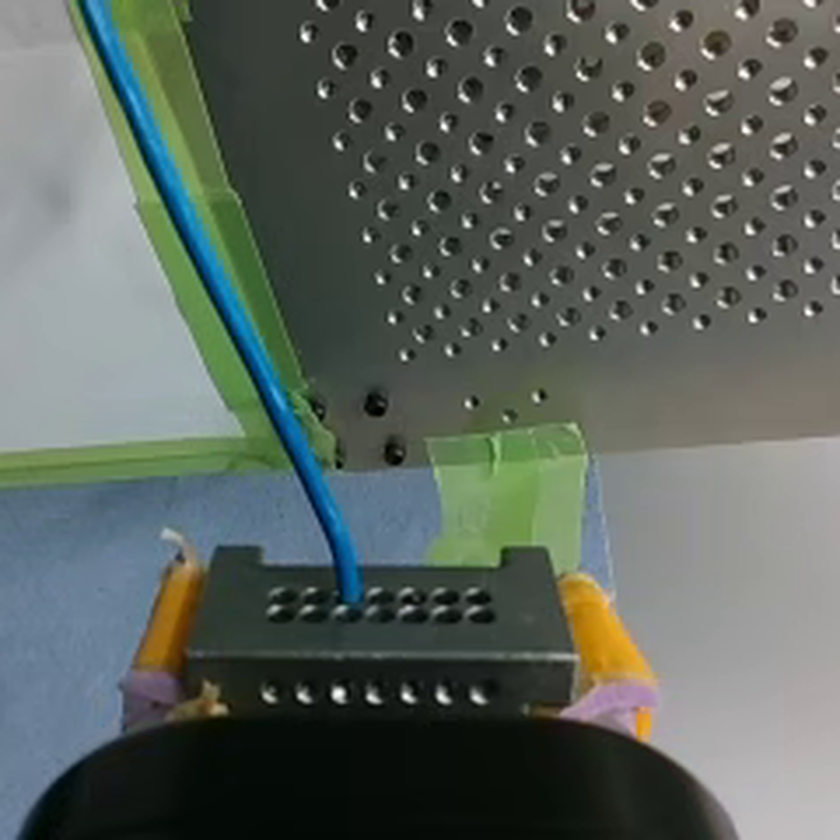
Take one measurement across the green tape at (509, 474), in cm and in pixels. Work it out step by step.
True span ≈ 6.8 cm
Edges: (444, 502), (584, 497)
Apparent span = √((584 - 444)² + (502 - 497)²) = 140 px
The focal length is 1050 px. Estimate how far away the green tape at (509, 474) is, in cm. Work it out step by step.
Distance from the camera = focal length · true span / apparent span = 1050 · 6.8 / 140 = 51.0 cm
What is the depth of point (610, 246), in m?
0.400
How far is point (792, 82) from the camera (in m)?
0.347
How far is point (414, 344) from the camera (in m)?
0.448
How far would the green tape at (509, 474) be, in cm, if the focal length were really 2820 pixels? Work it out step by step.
Distance from the camera = focal length · true span / apparent span = 2820 · 6.8 / 140 = 137.0 cm
